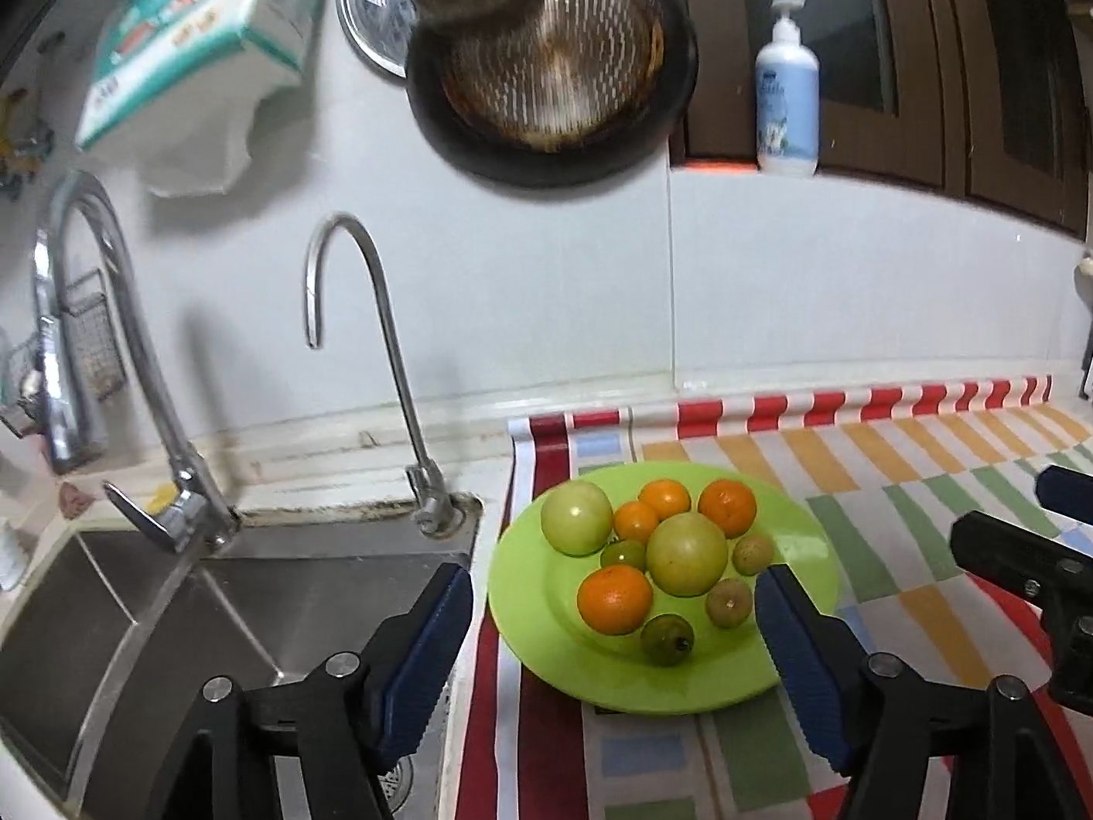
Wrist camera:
Let's figure out how wide the big green apple at (577, 517) is. I need it in centimetres. Number only.
4.7
how wide the orange at (616, 599) is (centimetres)? Number only.
4.1
distance the small dark green fruit at (667, 639) and the big green apple at (577, 517)
I need it in centimetres. Number only.
10.4
